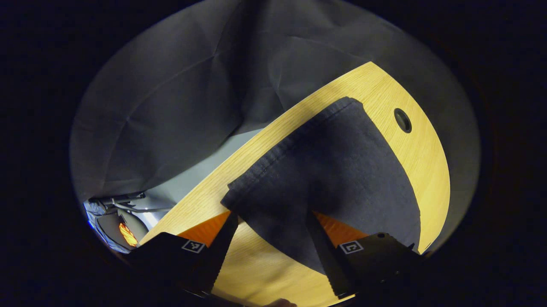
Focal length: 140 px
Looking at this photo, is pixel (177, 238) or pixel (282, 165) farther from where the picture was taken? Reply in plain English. Pixel (282, 165), by depth.
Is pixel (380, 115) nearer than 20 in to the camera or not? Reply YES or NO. YES.
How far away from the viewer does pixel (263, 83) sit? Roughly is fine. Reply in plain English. Roughly 21 in.
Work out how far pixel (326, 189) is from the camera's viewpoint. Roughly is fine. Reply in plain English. Looks like 6 in.
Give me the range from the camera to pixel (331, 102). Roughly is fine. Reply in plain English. I'd say 7 in.
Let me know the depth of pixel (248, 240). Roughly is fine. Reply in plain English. I'd say 6 in.
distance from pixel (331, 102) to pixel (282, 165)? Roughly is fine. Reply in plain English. That's roughly 5 in.
